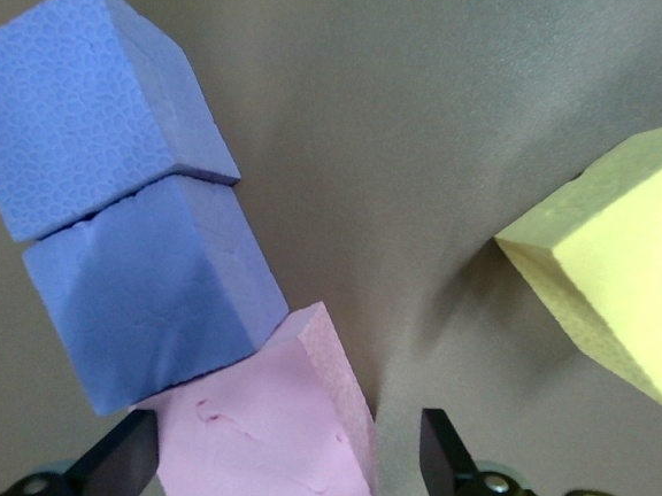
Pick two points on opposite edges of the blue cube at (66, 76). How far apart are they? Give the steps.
Physical size: about 6.0 cm
Opposite edges: (34, 7), (122, 197)
Apparent size = sqrt((122 - 34)^2 + (197 - 7)^2) = 209 px
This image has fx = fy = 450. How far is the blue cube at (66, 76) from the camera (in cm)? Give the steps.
Distance from the camera = focal length * physical size / apparent size = 450 * 6.0 / 209 = 12.9 cm
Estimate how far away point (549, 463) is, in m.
0.187
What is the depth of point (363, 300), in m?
0.189
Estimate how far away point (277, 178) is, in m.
0.187
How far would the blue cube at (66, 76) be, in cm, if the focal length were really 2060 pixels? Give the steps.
Distance from the camera = focal length * physical size / apparent size = 2060 * 6.0 / 209 = 59.1 cm
